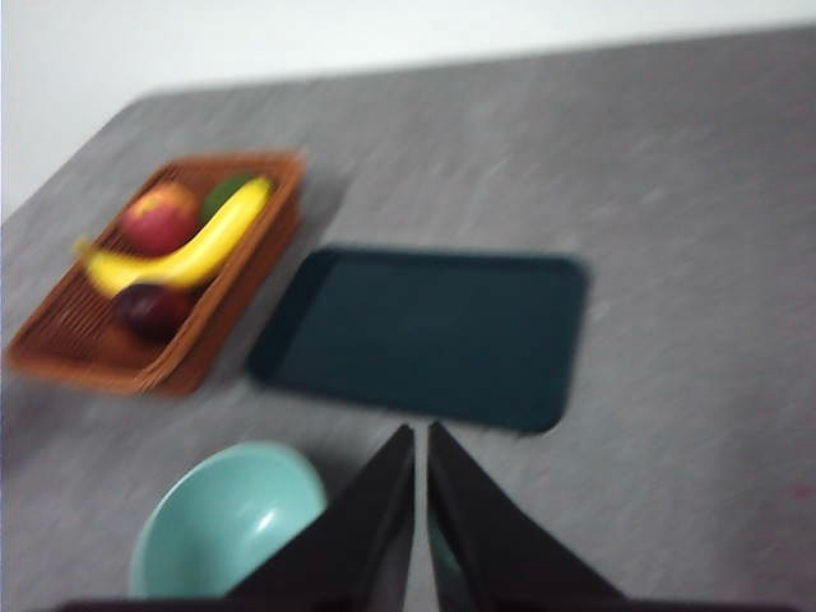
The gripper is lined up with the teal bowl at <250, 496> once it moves 4.4 inches to the left and 7.3 inches down.
